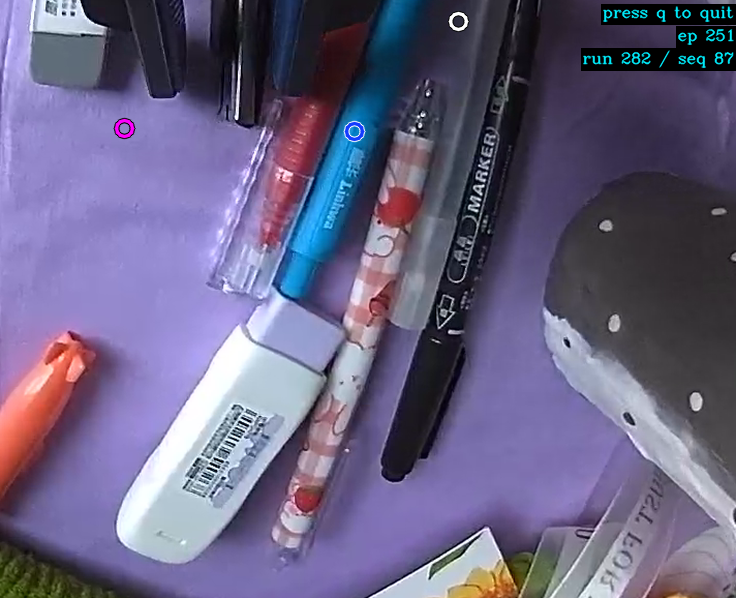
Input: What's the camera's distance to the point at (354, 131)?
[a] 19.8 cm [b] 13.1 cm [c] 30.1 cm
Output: [b]
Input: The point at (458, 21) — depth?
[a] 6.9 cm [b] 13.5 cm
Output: [b]
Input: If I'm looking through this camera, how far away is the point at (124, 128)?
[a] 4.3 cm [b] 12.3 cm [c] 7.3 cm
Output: [b]
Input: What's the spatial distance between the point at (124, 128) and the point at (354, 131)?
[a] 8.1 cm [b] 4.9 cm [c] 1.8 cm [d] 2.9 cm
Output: [b]
